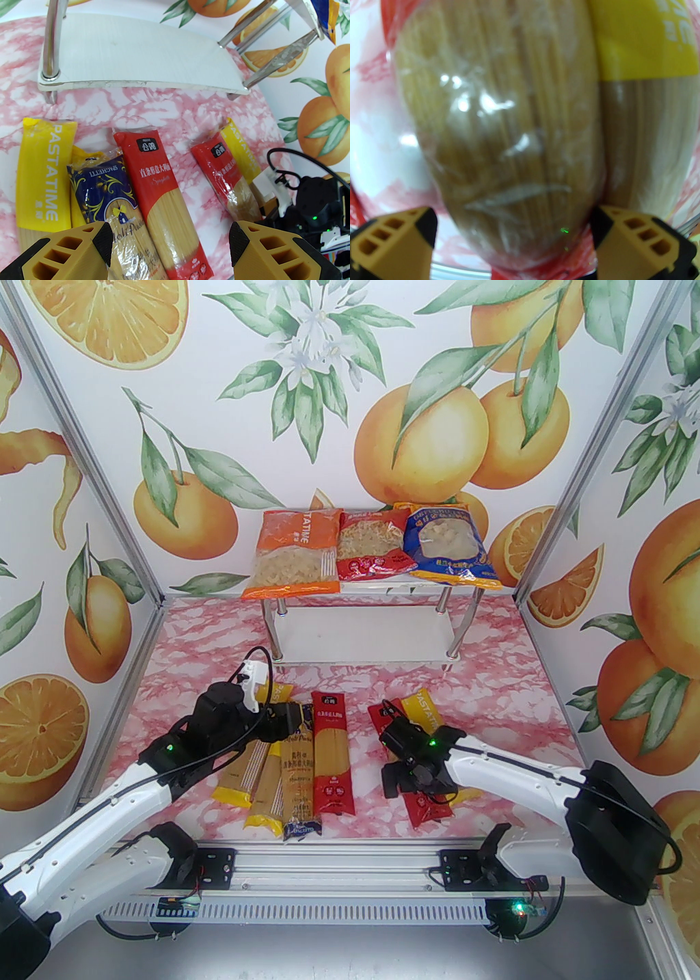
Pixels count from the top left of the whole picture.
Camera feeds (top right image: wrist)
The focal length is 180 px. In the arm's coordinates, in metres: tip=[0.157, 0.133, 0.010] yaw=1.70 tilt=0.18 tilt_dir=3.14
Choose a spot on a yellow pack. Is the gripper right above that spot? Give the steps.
Yellow pack: at (640, 41)
Where the gripper would land: (518, 223)
Error right in the picture ≈ 0.047 m
Error up in the picture ≈ 0.092 m
Picture right, in the arm's axes = (cos(yaw), sin(yaw)) = (cos(1.70), sin(1.70)) = (-0.129, 0.992)
Picture up, in the arm's axes = (-sin(yaw), cos(yaw)) = (-0.992, -0.129)
Move = error right * picture right + error up * picture up = 0.047 * (-0.129, 0.992) + 0.092 * (-0.992, -0.129) = (-0.097, 0.035) m
Goal = tip + move = (0.157, 0.133) + (-0.097, 0.035) = (0.060, 0.168) m
Length of the move = sqrt((-0.097)^2 + 0.035^2) = 0.103 m
Lined up (within 0.02 m)? 0.103 >= 0.02, so no
